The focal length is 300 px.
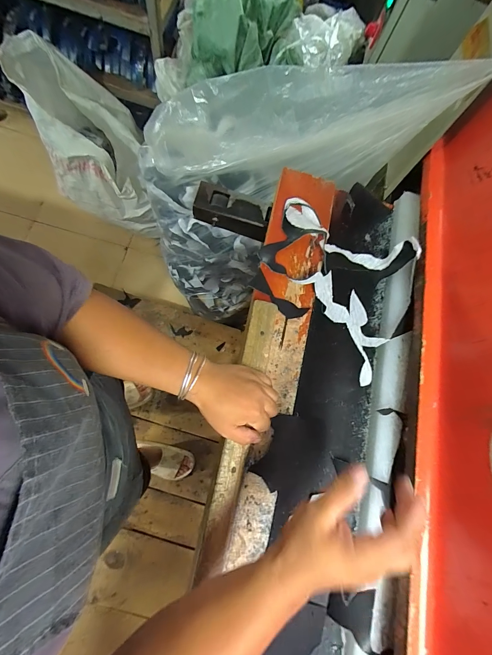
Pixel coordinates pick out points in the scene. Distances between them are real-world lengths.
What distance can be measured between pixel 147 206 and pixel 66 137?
364 mm

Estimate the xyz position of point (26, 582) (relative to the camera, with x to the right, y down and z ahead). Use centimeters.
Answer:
(-13.6, 15.8, 18.3)

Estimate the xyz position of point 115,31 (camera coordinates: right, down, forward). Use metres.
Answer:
(-0.455, -1.035, 1.023)

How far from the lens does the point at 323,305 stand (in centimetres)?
51.8

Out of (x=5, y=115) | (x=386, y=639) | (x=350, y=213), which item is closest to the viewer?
(x=386, y=639)

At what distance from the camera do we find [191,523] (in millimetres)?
1165

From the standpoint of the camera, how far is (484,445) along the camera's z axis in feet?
1.124

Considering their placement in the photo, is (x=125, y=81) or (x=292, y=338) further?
(x=125, y=81)

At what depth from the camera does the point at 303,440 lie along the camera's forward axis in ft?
1.619

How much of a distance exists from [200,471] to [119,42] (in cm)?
167.4

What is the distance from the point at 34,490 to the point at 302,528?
215mm

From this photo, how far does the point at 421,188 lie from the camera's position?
0.555 metres

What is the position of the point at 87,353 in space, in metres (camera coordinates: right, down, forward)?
(-0.179, 0.029, 0.332)

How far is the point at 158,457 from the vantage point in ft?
3.820

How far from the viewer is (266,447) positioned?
1.477 feet

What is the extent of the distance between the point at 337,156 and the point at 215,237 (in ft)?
1.330

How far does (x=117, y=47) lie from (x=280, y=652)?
67.52 inches

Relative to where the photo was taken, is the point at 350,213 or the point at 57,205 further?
the point at 57,205

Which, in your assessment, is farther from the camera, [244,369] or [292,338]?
[292,338]

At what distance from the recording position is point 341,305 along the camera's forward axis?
52.7 cm

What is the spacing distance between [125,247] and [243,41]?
37.99 inches

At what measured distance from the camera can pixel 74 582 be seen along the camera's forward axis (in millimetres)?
214

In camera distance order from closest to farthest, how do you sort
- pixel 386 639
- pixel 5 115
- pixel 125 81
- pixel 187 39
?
pixel 386 639 → pixel 187 39 → pixel 125 81 → pixel 5 115
